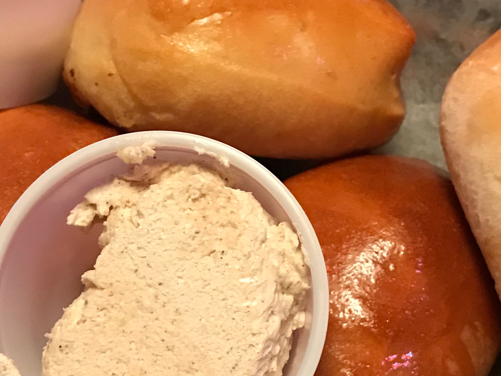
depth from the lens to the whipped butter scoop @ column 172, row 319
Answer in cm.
18.4
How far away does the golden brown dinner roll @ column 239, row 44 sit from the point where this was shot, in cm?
20.2
